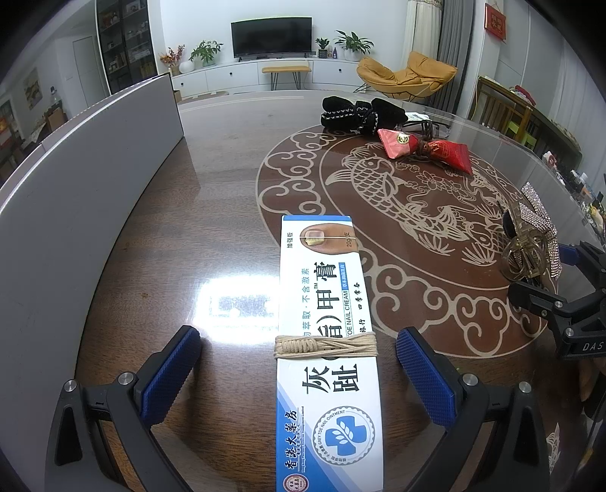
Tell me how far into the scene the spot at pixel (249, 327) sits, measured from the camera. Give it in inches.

4.6 in.

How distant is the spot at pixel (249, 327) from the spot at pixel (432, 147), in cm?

25.5 cm.

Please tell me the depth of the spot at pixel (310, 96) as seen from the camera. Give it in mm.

359 mm.

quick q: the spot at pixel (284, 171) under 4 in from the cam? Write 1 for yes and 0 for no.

0

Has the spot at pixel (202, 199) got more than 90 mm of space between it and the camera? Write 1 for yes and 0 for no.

1

